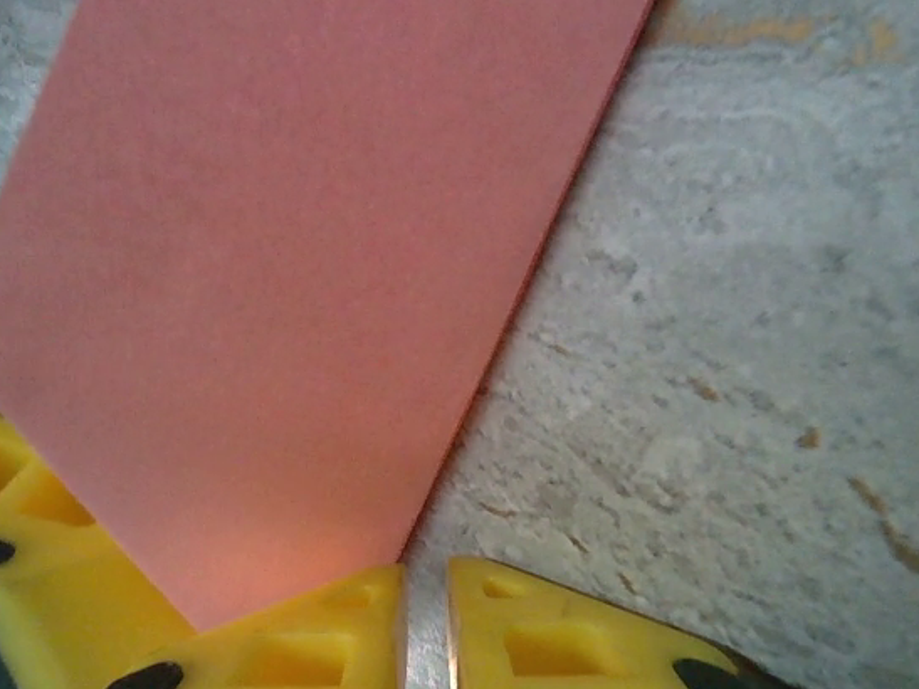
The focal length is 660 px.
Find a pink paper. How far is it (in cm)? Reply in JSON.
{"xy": [296, 158], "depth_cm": 7.1}
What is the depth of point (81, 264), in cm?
7.7
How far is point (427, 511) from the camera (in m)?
0.10
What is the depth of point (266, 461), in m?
0.08
